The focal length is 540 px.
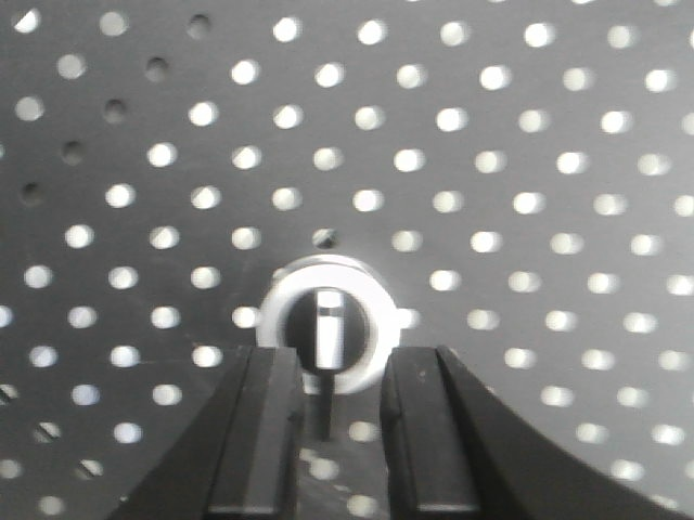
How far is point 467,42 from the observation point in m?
0.150

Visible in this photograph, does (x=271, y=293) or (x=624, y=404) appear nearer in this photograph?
(x=271, y=293)

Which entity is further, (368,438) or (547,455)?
(368,438)

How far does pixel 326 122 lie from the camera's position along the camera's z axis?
0.155 m

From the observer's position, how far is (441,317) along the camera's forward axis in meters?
0.161

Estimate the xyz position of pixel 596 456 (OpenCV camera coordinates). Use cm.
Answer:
(7.7, 6.6, 16.5)

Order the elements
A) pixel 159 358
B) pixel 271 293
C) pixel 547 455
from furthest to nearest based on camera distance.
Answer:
pixel 159 358 → pixel 271 293 → pixel 547 455

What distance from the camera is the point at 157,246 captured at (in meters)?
0.159

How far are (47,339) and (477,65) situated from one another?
0.149 metres

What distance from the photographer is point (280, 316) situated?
0.463 feet

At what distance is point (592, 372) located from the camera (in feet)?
0.536

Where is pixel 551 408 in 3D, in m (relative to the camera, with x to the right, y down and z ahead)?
(0.062, 0.051, 0.164)

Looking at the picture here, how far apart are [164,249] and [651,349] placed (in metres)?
0.148

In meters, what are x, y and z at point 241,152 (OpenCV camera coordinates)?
(-0.030, -0.026, 0.156)

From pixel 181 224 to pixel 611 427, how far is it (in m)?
0.143

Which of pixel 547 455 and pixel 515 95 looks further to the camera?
pixel 515 95

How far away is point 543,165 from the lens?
0.514 feet

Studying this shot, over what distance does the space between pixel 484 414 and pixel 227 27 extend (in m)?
0.120

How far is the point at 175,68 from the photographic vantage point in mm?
150

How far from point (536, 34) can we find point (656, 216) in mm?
63

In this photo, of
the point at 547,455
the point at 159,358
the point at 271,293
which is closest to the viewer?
the point at 547,455

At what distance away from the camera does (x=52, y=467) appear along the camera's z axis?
0.544 feet

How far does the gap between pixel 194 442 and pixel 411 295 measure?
0.090 m
